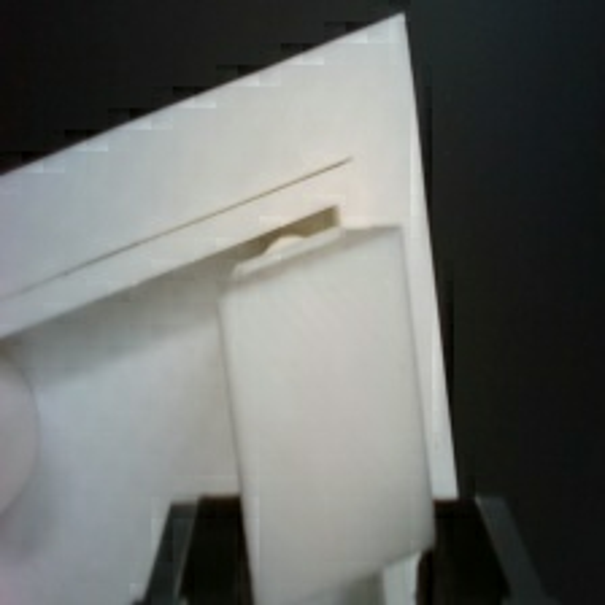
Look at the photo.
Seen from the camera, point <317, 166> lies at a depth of five inches.
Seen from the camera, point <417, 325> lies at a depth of five inches.
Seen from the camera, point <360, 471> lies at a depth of three inches.
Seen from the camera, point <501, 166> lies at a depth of six inches.
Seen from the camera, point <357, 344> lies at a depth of three inches.
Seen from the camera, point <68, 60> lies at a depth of six inches.
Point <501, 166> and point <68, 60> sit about six inches from each other.
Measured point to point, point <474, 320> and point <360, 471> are four inches apart.
